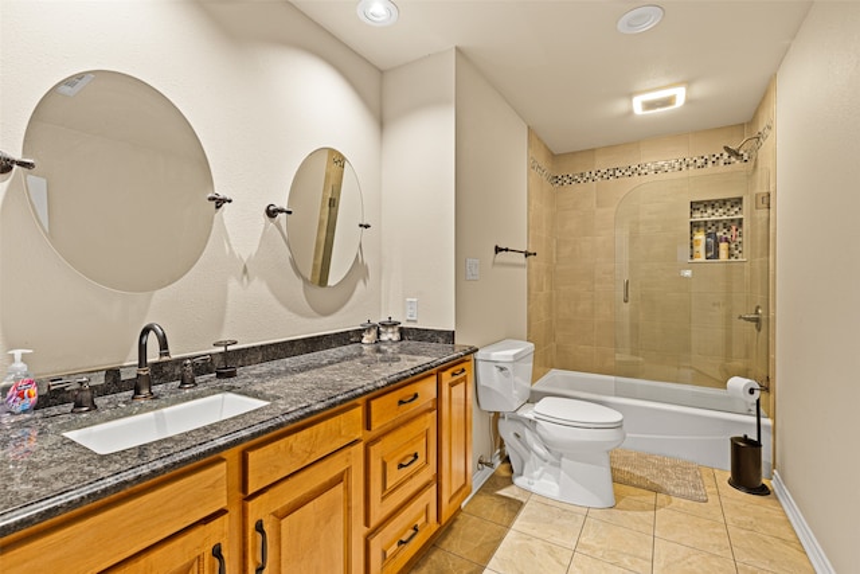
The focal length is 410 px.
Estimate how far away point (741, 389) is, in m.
2.395
